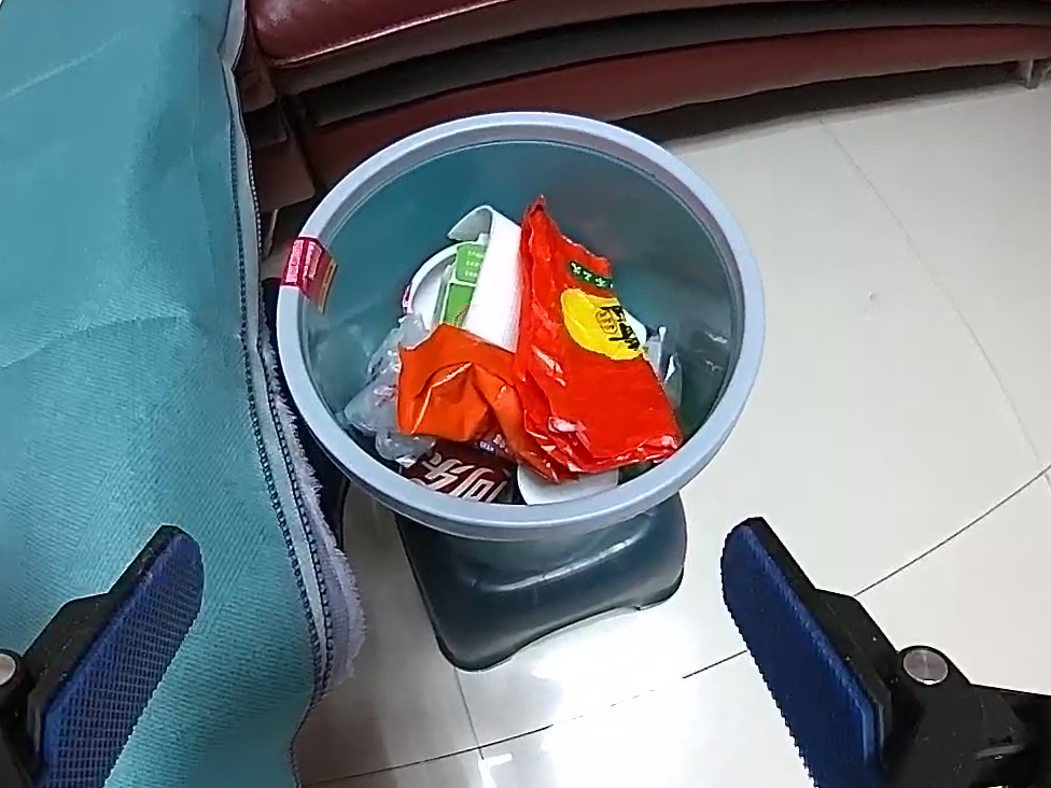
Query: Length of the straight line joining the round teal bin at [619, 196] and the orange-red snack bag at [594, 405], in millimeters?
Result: Just about 149 mm.
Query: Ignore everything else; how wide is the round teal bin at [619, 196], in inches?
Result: Best guess: 8.9 in.
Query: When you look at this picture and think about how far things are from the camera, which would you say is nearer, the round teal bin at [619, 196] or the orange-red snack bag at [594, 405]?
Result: The orange-red snack bag is closest.
